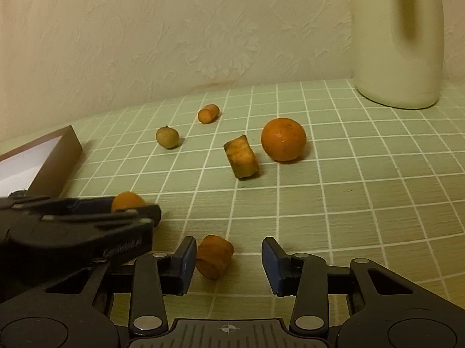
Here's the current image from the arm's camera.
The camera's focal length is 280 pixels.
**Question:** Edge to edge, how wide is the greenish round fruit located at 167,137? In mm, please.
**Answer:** Maybe 27 millimeters.

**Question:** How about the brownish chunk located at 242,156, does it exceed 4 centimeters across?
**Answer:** No.

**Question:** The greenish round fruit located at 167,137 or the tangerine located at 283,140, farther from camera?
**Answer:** The greenish round fruit, it's more distant.

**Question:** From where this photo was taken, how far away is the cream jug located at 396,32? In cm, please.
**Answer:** 23.8 centimeters or so.

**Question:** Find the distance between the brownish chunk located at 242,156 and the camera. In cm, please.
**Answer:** Approximately 23.5 centimeters.

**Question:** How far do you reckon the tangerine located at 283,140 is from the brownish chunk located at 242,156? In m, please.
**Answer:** Around 0.040 meters, point to point.

